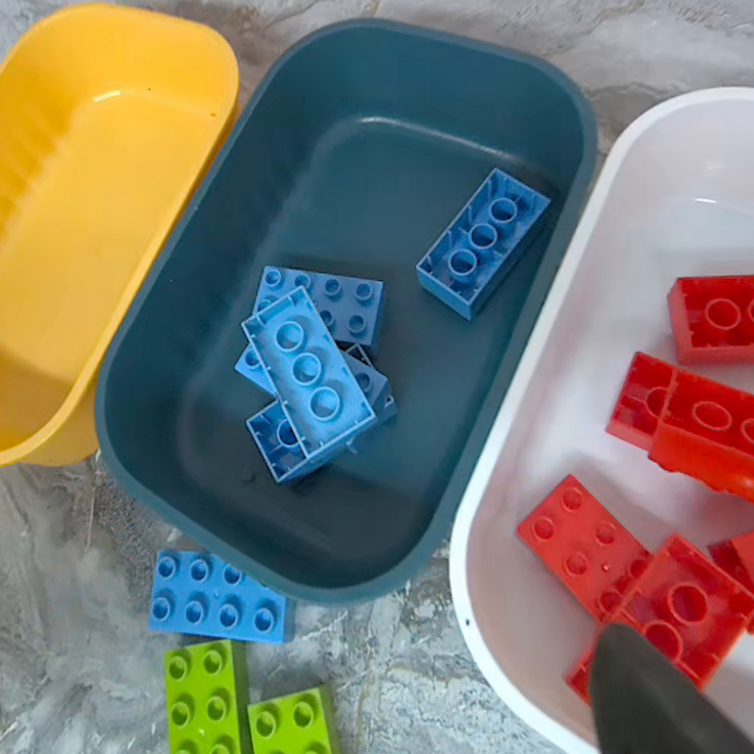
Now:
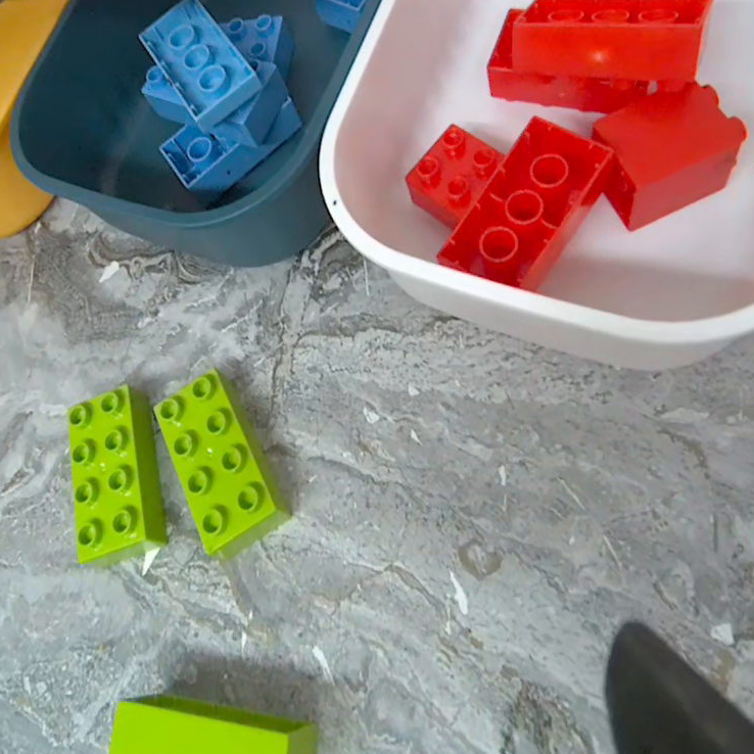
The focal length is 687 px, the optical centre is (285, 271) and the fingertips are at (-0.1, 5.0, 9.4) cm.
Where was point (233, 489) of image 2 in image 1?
out of view
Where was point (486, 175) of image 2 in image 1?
[608, 553]
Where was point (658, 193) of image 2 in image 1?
out of view
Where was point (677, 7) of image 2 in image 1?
out of view
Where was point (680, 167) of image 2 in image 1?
out of view
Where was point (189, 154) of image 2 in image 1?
[276, 434]
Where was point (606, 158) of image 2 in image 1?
[753, 609]
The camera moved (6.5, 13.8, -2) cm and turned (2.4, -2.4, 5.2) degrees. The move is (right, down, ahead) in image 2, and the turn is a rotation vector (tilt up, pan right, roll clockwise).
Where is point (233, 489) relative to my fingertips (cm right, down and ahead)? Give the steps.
In image 1: out of view, so can't triangulate
Depth by eye ≈ 26.4 cm
Right of the camera ≈ -2.0 cm
Down from the camera ≈ 7.9 cm
Offset = (right, down, depth) - fingertips = (-2.0, 7.9, 26.4) - (-0.1, 5.0, 9.4) = (-1.9, 2.9, 17.0) cm
Would the fingertips close on that exact spot? no
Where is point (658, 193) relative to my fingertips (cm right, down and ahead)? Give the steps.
In image 1: out of view, so can't triangulate
Depth by eye ≈ 25.0 cm
Right of the camera ≈ 13.7 cm
Down from the camera ≈ -2.7 cm
Offset = (right, down, depth) - fingertips = (13.7, -2.7, 25.0) - (-0.1, 5.0, 9.4) = (13.8, -7.7, 15.6) cm
Would the fingertips close on that exact spot? no
